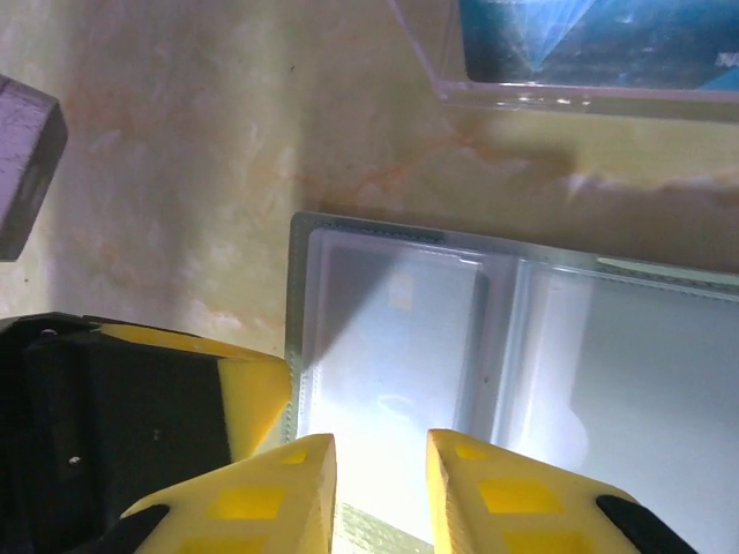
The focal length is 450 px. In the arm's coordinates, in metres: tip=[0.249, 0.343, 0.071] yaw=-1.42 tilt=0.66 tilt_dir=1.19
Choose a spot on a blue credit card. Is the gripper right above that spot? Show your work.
Blue credit card: at (676, 45)
Spot straight below the gripper: (467, 387)
Offset right in the image ≈ 0.048 m
Offset up in the image ≈ 0.082 m
Image right, in the arm's axes = (cos(yaw), sin(yaw)) = (cos(-1.42), sin(-1.42)) = (0.150, -0.989)
Image up, in the arm's axes = (-sin(yaw), cos(yaw)) = (0.989, 0.150)
Move = offset right * image right + offset up * image up = 0.048 * (0.150, -0.989) + 0.082 * (0.989, 0.150) = (0.088, -0.035) m
Target = tip + move = (0.249, 0.343) + (0.088, -0.035) = (0.337, 0.308) m
Distance to move = sqrt(0.088^2 + (-0.035)^2) = 0.095 m
Lined up (within 0.02 m)? 0.095 >= 0.02, so no
